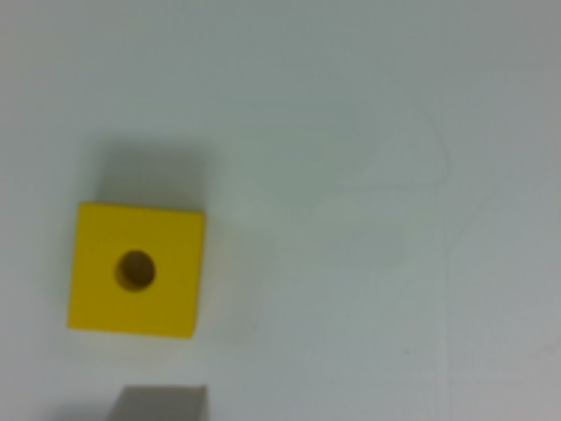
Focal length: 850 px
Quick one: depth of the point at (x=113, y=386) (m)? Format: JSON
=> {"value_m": 0.367}
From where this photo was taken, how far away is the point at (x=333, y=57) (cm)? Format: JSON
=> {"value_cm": 36.7}
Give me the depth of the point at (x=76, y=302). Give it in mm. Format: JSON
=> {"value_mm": 336}
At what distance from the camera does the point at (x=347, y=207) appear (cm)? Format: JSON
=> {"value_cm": 36.9}
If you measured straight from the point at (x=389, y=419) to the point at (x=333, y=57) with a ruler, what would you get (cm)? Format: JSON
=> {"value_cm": 15.7}
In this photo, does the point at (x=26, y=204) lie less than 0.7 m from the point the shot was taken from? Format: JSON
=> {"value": true}
